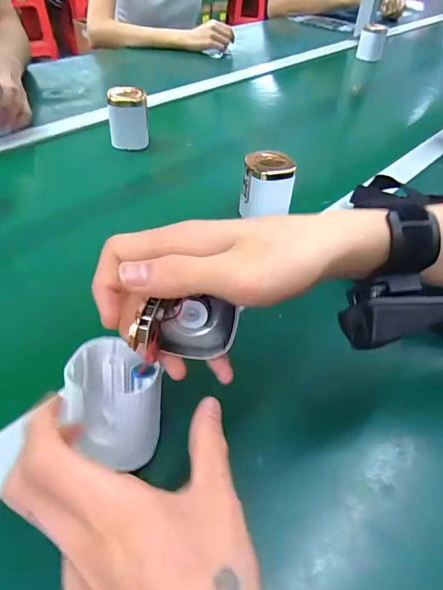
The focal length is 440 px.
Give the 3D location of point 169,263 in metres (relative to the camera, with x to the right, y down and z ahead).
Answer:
(-0.026, -0.016, 0.217)

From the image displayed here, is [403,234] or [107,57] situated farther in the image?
[107,57]

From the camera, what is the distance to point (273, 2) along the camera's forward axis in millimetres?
1348

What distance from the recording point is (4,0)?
79.7 cm

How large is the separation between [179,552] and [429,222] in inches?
8.75

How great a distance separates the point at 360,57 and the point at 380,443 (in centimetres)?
103.0

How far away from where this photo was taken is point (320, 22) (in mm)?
1315

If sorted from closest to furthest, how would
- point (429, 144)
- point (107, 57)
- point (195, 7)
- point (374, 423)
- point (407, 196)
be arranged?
point (374, 423) → point (407, 196) → point (429, 144) → point (107, 57) → point (195, 7)

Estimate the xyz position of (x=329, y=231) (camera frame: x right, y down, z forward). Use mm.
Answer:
(60, -35, 243)

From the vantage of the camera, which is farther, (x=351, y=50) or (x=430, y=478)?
(x=351, y=50)

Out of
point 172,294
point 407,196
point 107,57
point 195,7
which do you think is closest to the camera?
point 172,294

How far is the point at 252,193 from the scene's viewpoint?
492 millimetres

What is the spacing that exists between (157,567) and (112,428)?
108 mm

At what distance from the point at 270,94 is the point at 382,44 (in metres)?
0.306

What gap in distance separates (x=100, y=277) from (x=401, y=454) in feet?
0.852

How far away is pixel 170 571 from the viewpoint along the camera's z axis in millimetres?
183

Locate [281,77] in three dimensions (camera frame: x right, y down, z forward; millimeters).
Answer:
(132, -483, 967)

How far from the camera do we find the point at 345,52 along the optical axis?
1110mm

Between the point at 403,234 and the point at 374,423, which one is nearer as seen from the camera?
the point at 403,234

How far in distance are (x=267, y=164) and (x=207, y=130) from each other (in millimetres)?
556

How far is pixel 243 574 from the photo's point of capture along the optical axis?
0.617ft

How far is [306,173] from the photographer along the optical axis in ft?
4.031

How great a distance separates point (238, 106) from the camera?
97.4cm
